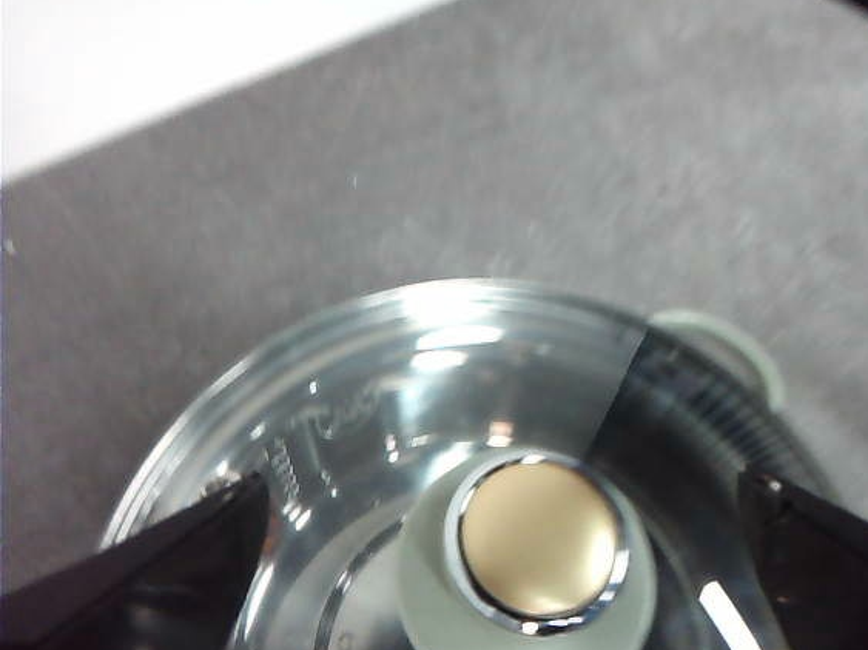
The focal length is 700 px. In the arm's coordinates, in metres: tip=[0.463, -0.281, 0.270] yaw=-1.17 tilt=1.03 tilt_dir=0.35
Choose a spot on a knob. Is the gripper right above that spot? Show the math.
Knob: pixel (531, 573)
Going straight down, the gripper lands at: (490, 579)
Offset right in the picture ≈ 0.010 m
Offset up in the picture ≈ 0.002 m
Picture right, in the arm's axes = (cos(yaw), sin(yaw)) = (cos(-1.17), sin(-1.17)) = (0.390, -0.921)
Picture up, in the arm's axes = (-sin(yaw), cos(yaw)) = (0.921, 0.390)
Move = offset right × picture right + offset up × picture up = 0.010 × (0.390, -0.921) + 0.002 × (0.921, 0.390) = (0.006, -0.008) m
Goal = tip + move = (0.463, -0.281) + (0.006, -0.008) = (0.469, -0.289) m
Length of the move = √(0.006² + (-0.008)²) = 0.010 m
Lined up (within 0.02 m)? 0.010 < 0.02, so yes
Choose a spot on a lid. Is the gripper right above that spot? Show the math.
Lid: pixel (384, 396)
Going straight down, the gripper lands at: (490, 579)
Offset right in the picture ≈ -0.038 m
Offset up in the picture ≈ 0.097 m
Picture right, in the arm's axes = (cos(yaw), sin(yaw)) = (cos(-1.17), sin(-1.17)) = (0.390, -0.921)
Picture up, in the arm's axes = (-sin(yaw), cos(yaw)) = (0.921, 0.390)
Move = offset right × picture right + offset up × picture up = -0.038 × (0.390, -0.921) + 0.097 × (0.921, 0.390) = (0.075, 0.073) m
Goal = tip + move = (0.463, -0.281) + (0.075, 0.073) = (0.538, -0.208) m
Length of the move = √(0.075² + 0.073²) = 0.105 m
Lined up (within 0.02 m)? 0.105 ≥ 0.02, so no
